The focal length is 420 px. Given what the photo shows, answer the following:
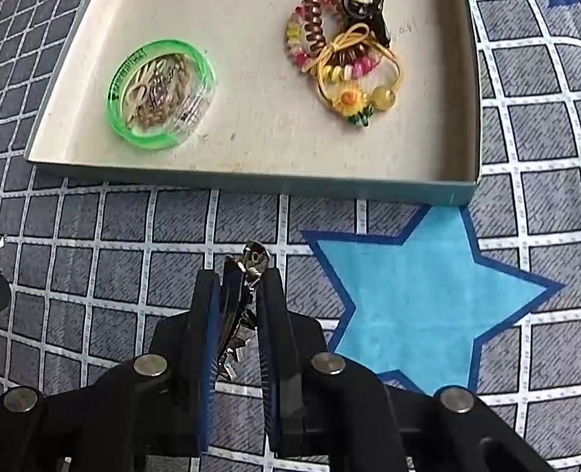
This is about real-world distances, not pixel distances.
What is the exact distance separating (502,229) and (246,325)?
5.56 inches

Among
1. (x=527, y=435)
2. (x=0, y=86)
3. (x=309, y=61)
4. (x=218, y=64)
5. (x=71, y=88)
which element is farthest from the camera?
(x=0, y=86)

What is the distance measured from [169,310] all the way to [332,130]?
13.9cm

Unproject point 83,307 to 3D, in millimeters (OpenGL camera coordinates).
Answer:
(-135, -51, -255)

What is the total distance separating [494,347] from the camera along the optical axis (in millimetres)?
188

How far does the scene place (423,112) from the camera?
21.8cm

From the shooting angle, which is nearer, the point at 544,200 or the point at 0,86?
the point at 544,200

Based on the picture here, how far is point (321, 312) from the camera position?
0.22 metres

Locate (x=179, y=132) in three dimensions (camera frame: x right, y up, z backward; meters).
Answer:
(-0.068, 0.063, -0.248)

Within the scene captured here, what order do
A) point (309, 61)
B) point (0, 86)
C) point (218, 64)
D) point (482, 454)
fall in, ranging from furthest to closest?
point (0, 86)
point (218, 64)
point (309, 61)
point (482, 454)

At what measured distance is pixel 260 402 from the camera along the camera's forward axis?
0.21 meters

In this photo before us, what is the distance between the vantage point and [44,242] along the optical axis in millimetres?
278

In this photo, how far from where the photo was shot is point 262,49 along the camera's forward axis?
25.4 cm

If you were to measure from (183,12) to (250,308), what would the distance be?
25.5 cm

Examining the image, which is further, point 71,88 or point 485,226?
point 71,88

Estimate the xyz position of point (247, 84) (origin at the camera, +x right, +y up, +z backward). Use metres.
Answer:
(-0.026, 0.095, -0.252)

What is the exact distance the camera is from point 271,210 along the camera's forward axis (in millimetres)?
235

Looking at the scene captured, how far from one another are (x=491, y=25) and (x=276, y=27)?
143 millimetres

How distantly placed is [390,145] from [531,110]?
0.09 meters

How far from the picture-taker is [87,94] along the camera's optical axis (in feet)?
0.97

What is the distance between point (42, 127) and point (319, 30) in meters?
0.21

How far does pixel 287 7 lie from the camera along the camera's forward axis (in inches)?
10.09
